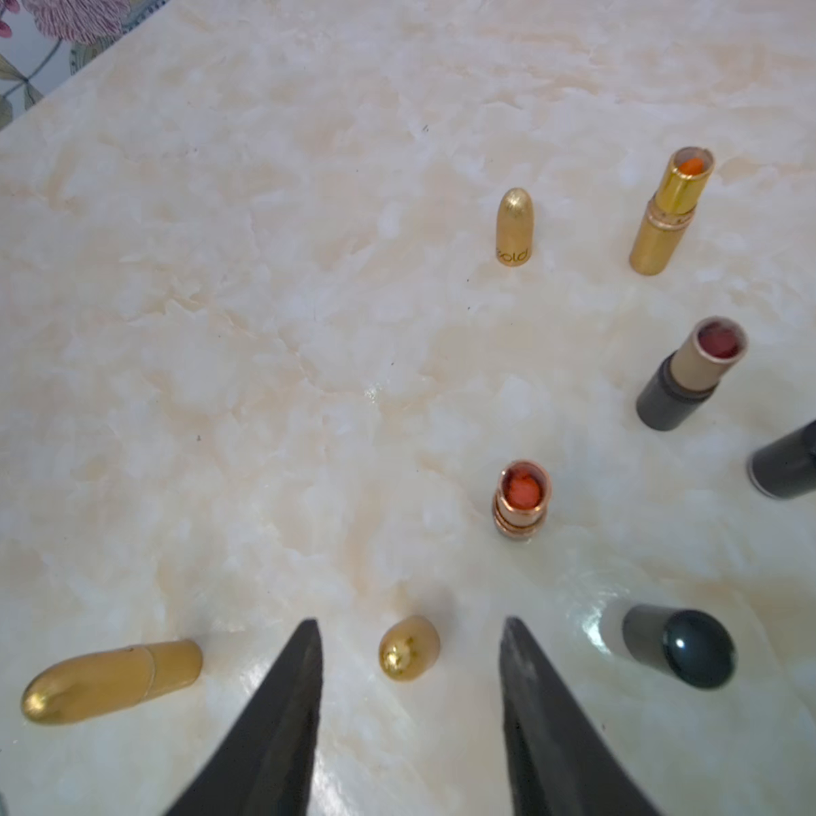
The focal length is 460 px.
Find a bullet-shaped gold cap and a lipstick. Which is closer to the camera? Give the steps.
Bullet-shaped gold cap: pixel (94, 684), depth ≈ 14.7 cm
Lipstick: pixel (670, 211), depth ≈ 19.4 cm
Compare the depths: 14.7 < 19.4
Closer: bullet-shaped gold cap
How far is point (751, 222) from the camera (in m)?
0.231
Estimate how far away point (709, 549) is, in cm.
18.2
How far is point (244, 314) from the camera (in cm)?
26.6
